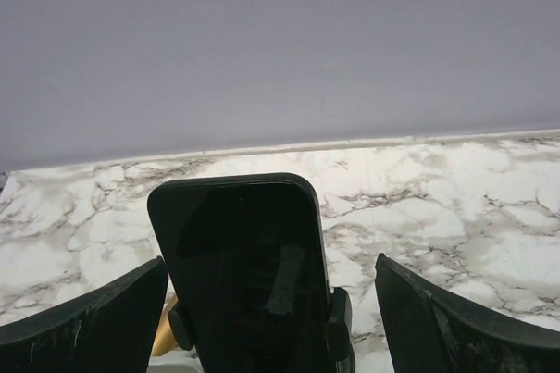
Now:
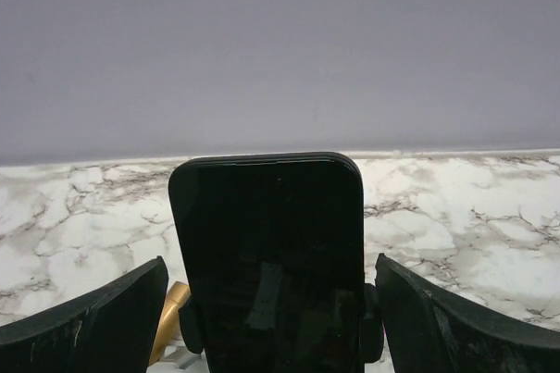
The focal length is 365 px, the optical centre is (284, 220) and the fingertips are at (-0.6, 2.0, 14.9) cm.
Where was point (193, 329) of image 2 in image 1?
[182, 329]
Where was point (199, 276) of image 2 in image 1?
[184, 283]
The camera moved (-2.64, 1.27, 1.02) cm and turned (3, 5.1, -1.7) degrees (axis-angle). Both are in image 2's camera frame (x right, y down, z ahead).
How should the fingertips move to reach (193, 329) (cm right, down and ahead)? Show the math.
Match in image 1: (182, 329)
Lens distortion: small
With the camera's turn undone = (182, 329) rotated by (-3, -5.1, 1.7) degrees = (140, 350)
Disparity in x = 140 - 193 = -53 px
Pixels from centre = 140 - 284 = -144 px
Depth = (focal length · move right - pixels from centre · move ahead) / disparity = (365 · (-2.64) - (-144) · 1.02) / (-53) = (-963.6 - (-146.88)) / (-53) = -816.72 / (-53) = 15.4 cm
Right of the camera = (x - centre x) · depth / focal length = (193 - 284) · 15.4 / 365 = -3.8 cm
Down from the camera = (y - centre y) · depth / focal length = (329 - 220) · 15.4 / 365 = 4.6 cm
Offset = (right, down, depth) - fingertips = (-3.8, 4.6, 15.4) - (-0.6, 2.0, 14.9) = (-3.2, 2.6, 0.5) cm
Between the fingers? no
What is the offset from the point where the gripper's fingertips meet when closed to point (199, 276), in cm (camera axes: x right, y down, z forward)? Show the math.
Match in image 1: (184, 283)
Lens distortion: small
With the camera's turn undone = (184, 283) rotated by (-3, -5.1, 1.7) degrees = (145, 301)
Disparity in x = 145 - 199 = -54 px
Pixels from centre = 145 - 284 = -139 px
Depth = (focal length · move right - pixels from centre · move ahead) / disparity = (365 · (-2.64) - (-139) · 1.02) / (-54) = (-963.6 - (-141.78)) / (-54) = -821.82 / (-54) = 15.2 cm
Right of the camera = (x - centre x) · depth / focal length = (199 - 284) · 15.2 / 365 = -3.5 cm
Down from the camera = (y - centre y) · depth / focal length = (276 - 220) · 15.2 / 365 = 2.3 cm
Offset = (right, down, depth) - fingertips = (-3.5, 2.3, 15.2) - (-0.6, 2.0, 14.9) = (-2.9, 0.3, 0.3) cm
Between the fingers? maybe
